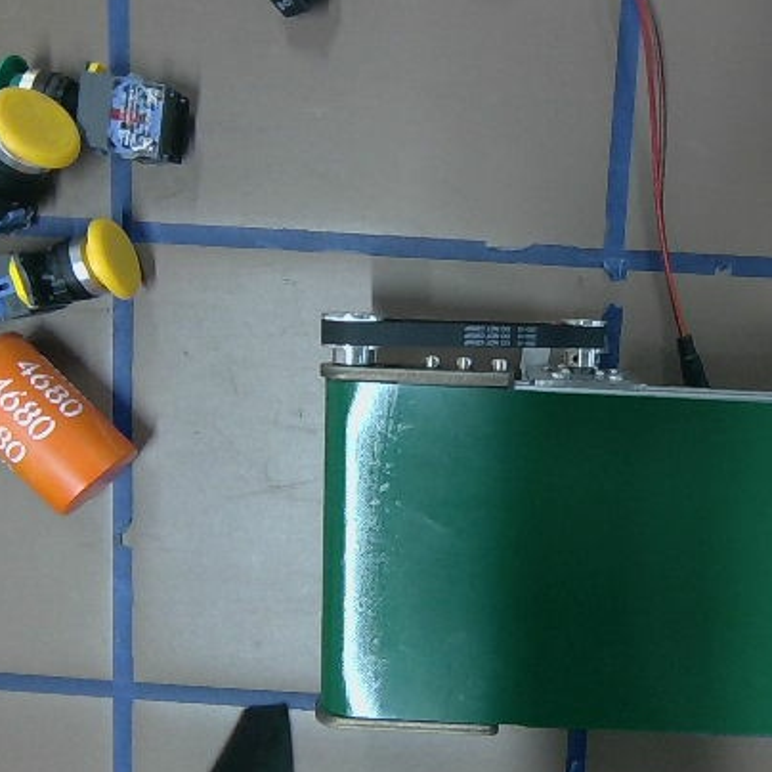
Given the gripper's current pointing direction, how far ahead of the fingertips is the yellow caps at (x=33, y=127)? 230 millimeters
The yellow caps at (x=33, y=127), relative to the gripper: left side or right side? left
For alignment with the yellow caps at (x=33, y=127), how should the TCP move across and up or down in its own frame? left 206 millimeters / up 148 millimeters
